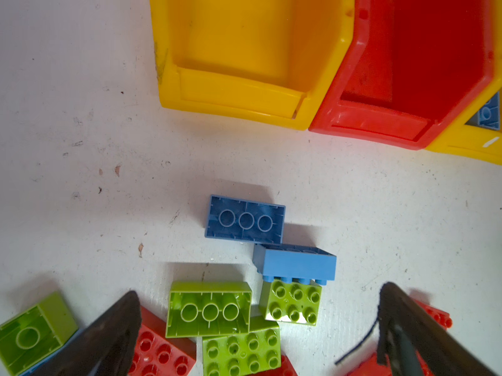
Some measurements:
### Someone facing the camera is told to glance toward the green brick at (36, 333). With 12 o'clock straight ahead, should they glance nearer 3 o'clock or 9 o'clock?
3 o'clock

### Does nudging the blue brick at (239, 220) on its left side, as the camera sees it, move it farther or closer, relative to the green brick at (36, 333)?
farther

